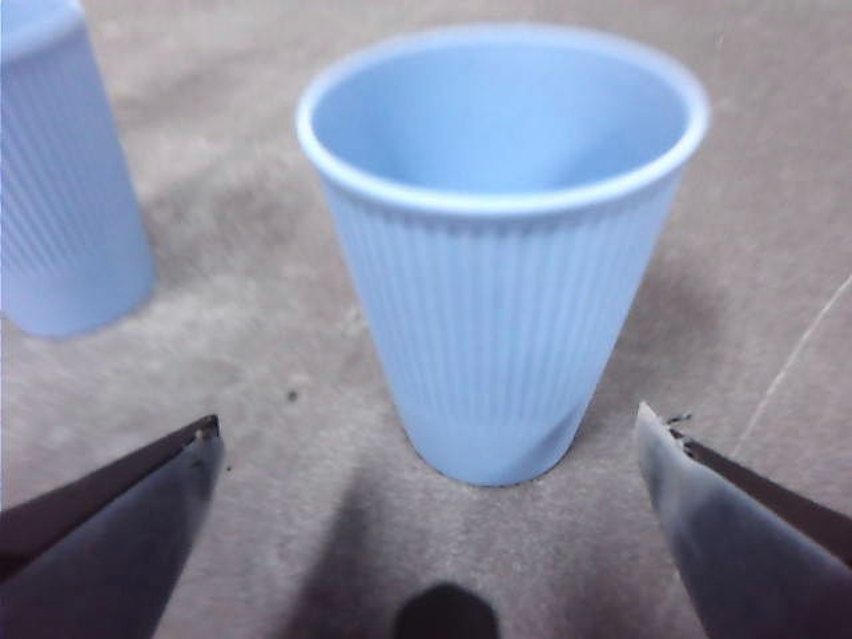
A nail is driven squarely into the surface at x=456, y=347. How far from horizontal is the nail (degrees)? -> 8
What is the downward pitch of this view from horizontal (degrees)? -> 44
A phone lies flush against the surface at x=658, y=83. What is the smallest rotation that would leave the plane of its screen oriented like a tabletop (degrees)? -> 70
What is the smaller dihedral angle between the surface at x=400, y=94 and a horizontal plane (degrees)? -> 83
